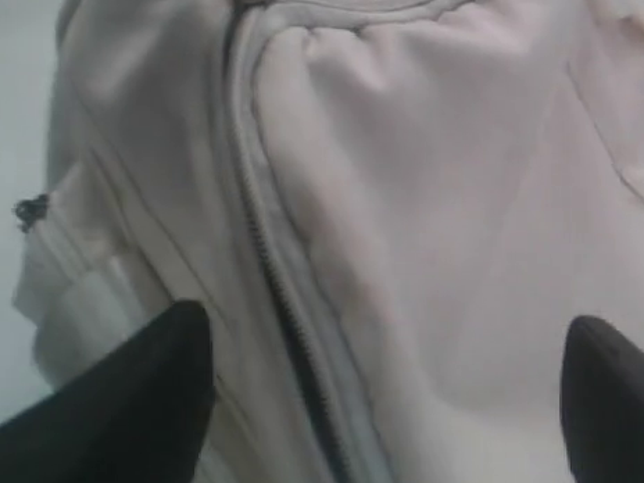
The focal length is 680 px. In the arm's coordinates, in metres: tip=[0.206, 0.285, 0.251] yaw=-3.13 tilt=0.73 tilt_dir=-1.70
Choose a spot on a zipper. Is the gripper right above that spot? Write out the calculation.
Zipper: pixel (285, 319)
Where the gripper would land: (358, 384)
Offset right in the picture ≈ -0.019 m
Offset up in the picture ≈ 0.015 m
Picture right, in the arm's axes = (cos(yaw), sin(yaw)) = (cos(-3.13), sin(-3.13)) = (-1.000, -0.012)
Picture up, in the arm's axes = (-sin(yaw), cos(yaw)) = (0.012, -1.000)
Move = offset right × picture right + offset up × picture up = -0.019 × (-1.000, -0.012) + 0.015 × (0.012, -1.000) = (0.019, -0.015) m
New position = tip + move = (0.206, 0.285) + (0.019, -0.015) = (0.225, 0.270) m
Length of the move = √(0.019² + (-0.015)²) = 0.024 m
Lined up (within 0.02 m)? 0.024 ≥ 0.02, so no
